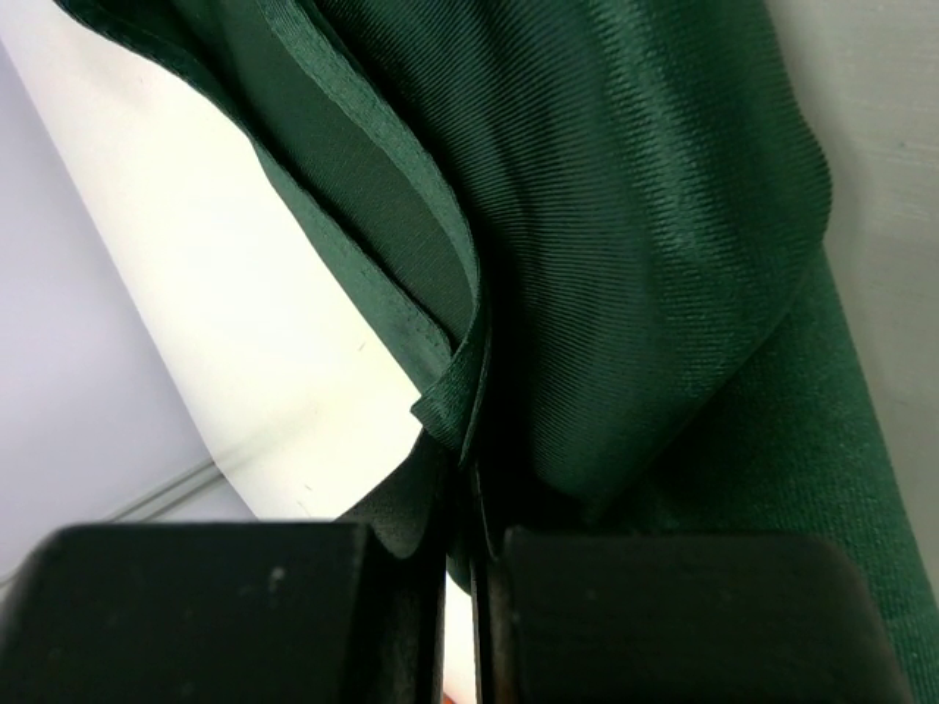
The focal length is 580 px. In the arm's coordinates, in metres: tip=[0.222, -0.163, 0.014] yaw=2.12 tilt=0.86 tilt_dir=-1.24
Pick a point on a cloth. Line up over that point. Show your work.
Cloth: pixel (562, 197)
Going straight down, the gripper lands at: (473, 415)
Offset right in the picture ~ 0.027 m
Offset up in the picture ~ 0.073 m
Picture right, in the arm's axes = (cos(yaw), sin(yaw)) = (cos(2.12), sin(2.12)) = (-0.522, 0.853)
Picture up, in the arm's axes = (-sin(yaw), cos(yaw)) = (-0.853, -0.522)
Move = offset right * picture right + offset up * picture up = 0.027 * (-0.522, 0.853) + 0.073 * (-0.853, -0.522) = (-0.076, -0.015) m
New position = tip + move = (0.222, -0.163) + (-0.076, -0.015) = (0.146, -0.178) m
Length of the move = sqrt((-0.076)**2 + (-0.015)**2) = 0.077 m
Lined up to begin with (within 0.02 m)? 0.077 >= 0.02, so no
